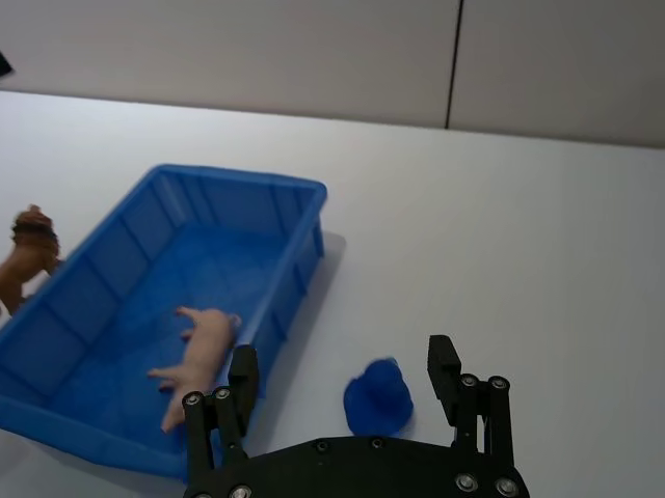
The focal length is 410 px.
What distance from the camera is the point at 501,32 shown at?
427 millimetres

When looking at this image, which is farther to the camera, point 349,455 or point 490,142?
point 490,142

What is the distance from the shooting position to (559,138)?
0.488 m

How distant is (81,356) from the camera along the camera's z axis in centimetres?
33.2

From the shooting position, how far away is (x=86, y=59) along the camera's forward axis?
2.065ft

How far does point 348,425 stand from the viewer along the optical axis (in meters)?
0.266

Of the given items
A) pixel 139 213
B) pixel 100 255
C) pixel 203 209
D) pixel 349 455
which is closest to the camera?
pixel 349 455

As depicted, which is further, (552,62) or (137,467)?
(552,62)

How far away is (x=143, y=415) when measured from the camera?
0.300 meters

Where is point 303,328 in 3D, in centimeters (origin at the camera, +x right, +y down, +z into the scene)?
(-2.2, 6.6, 34.3)

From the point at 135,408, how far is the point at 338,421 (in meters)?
0.152

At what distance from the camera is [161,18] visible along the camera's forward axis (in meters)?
0.543

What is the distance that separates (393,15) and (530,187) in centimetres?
24.2

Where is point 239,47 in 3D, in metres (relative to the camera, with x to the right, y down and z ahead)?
(-0.120, -0.268, 0.538)

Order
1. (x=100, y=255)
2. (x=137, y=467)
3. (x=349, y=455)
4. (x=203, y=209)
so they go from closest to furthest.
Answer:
1. (x=349, y=455)
2. (x=137, y=467)
3. (x=100, y=255)
4. (x=203, y=209)

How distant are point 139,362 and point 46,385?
6.6 cm

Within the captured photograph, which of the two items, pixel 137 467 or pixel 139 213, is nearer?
pixel 137 467

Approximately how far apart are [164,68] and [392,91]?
13.43 inches

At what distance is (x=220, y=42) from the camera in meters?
0.542

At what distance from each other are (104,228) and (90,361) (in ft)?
0.361

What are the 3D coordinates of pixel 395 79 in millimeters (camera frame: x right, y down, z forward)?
(80, -210, 502)

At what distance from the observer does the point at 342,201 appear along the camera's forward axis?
17.56 inches

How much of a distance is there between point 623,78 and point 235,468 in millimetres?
512
